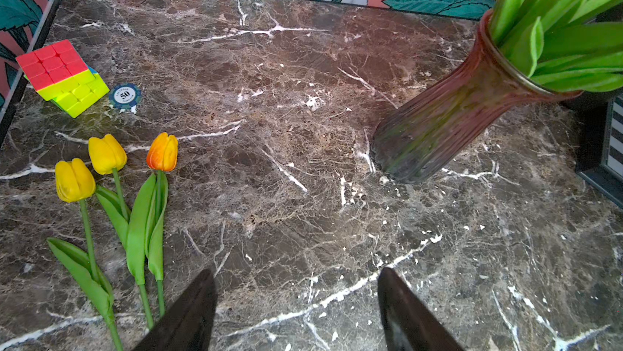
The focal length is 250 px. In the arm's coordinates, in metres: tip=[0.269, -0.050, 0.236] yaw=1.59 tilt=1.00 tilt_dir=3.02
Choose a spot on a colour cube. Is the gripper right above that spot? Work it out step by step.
Colour cube: pixel (67, 83)
Spot straight below the gripper: (253, 287)
Offset right in the picture ≈ -0.237 m
Offset up in the picture ≈ 0.196 m
Picture right, in the arm's axes = (cos(yaw), sin(yaw)) = (cos(1.59), sin(1.59)) = (-0.019, 1.000)
Picture up, in the arm's axes = (-sin(yaw), cos(yaw)) = (-1.000, -0.019)
Move = offset right * picture right + offset up * picture up = -0.237 * (-0.019, 1.000) + 0.196 * (-1.000, -0.019) = (-0.191, -0.241) m
New position = tip + move = (0.269, -0.050) + (-0.191, -0.241) = (0.078, -0.291) m
Length of the move = sqrt((-0.191)^2 + (-0.241)^2) = 0.308 m
Lined up (within 0.02 m)? 0.308 >= 0.02, so no
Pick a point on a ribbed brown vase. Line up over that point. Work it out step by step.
Ribbed brown vase: pixel (423, 134)
Spot straight below the gripper: (253, 287)
Offset right in the picture ≈ 0.183 m
Offset up in the picture ≈ 0.150 m
Picture right, in the arm's axes = (cos(yaw), sin(yaw)) = (cos(1.59), sin(1.59)) = (-0.019, 1.000)
Picture up, in the arm's axes = (-sin(yaw), cos(yaw)) = (-1.000, -0.019)
Move = offset right * picture right + offset up * picture up = 0.183 * (-0.019, 1.000) + 0.150 * (-1.000, -0.019) = (-0.153, 0.180) m
New position = tip + move = (0.269, -0.050) + (-0.153, 0.180) = (0.116, 0.130) m
Length of the move = sqrt((-0.153)^2 + 0.180^2) = 0.236 m
Lined up before the move (within 0.02 m)? 0.236 >= 0.02, so no
